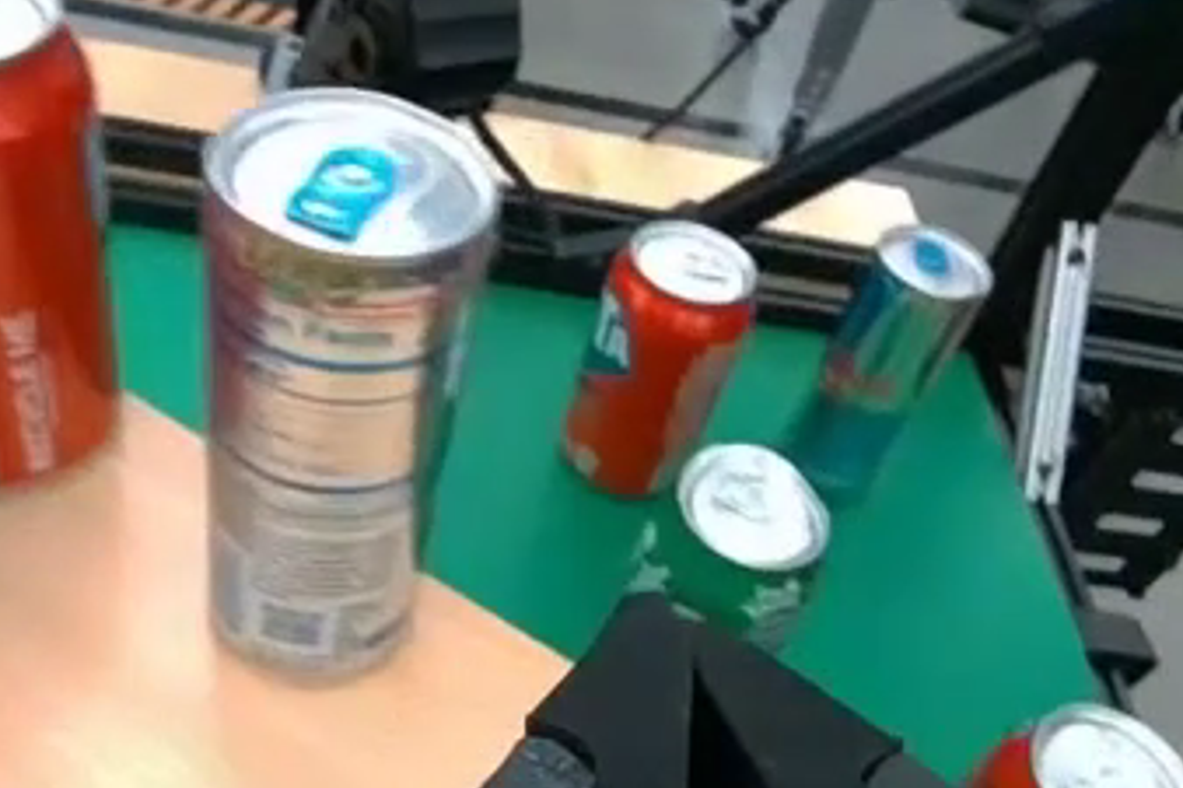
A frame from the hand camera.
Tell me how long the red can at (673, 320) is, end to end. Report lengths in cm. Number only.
12.8

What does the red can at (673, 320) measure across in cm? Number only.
5.9

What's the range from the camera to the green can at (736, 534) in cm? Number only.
38.1

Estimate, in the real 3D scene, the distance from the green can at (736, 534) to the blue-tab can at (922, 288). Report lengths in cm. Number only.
17.2

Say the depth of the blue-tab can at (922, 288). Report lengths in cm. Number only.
48.5

